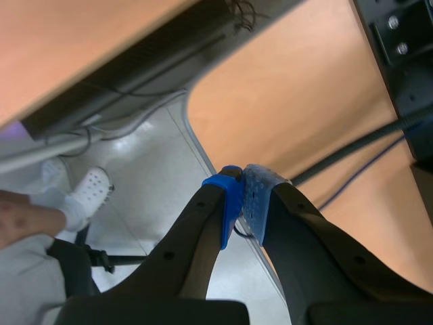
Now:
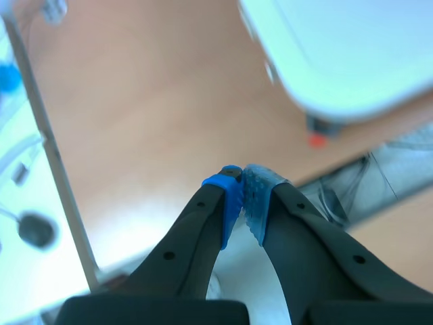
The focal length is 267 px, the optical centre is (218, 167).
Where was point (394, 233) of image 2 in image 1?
[242, 74]
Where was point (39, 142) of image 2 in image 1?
out of view
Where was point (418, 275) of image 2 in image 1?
[264, 117]
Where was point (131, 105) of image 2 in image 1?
out of view
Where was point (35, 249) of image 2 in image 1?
out of view
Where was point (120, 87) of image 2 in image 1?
out of view
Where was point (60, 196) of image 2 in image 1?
out of view
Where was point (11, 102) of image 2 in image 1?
out of view
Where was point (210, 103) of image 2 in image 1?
out of view
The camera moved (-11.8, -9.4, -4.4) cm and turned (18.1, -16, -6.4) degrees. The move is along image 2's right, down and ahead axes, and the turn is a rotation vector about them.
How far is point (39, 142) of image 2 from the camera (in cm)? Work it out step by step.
Same point in image 1: out of view, so can't triangulate
Depth by eye ≈ 59.0 cm
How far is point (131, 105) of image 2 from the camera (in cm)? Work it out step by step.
Same point in image 1: out of view, so can't triangulate
Depth by eye ≈ 53.0 cm
